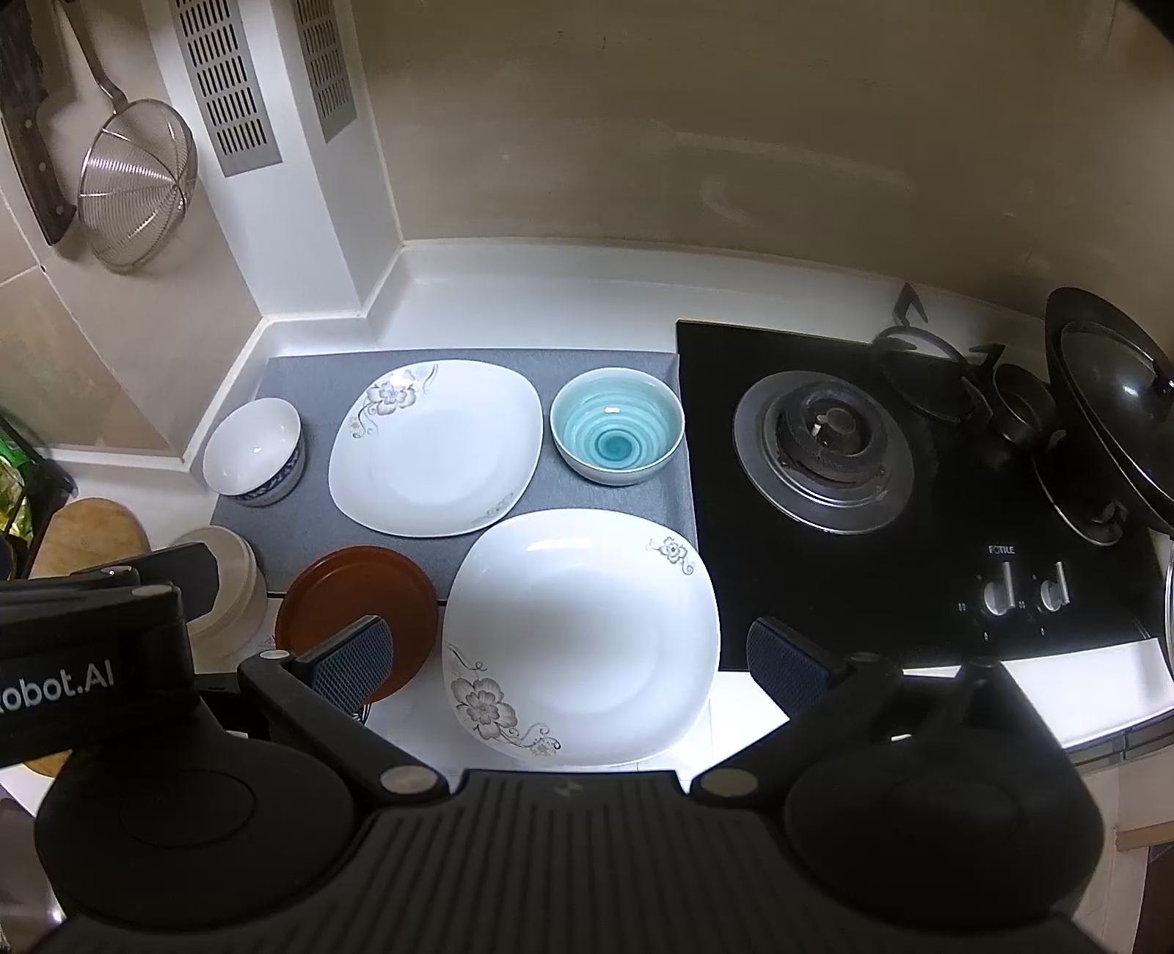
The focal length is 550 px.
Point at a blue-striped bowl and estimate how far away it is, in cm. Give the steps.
Location: (617, 426)
Opposite edges: (550, 426), (684, 426)
Apparent size = 684 - 550 = 134 px
Physical size: about 12.1 cm
Depth = focal length * physical size / apparent size = 550 * 12.1 / 134 = 49.7 cm
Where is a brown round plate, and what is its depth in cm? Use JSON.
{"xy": [353, 595], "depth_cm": 44.7}
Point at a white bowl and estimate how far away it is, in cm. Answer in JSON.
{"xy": [254, 454], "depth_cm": 48.5}
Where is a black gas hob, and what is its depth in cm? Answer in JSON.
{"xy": [881, 478], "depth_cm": 48.5}
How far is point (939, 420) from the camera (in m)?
0.53
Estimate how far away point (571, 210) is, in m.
0.61
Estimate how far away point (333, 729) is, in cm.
6.6
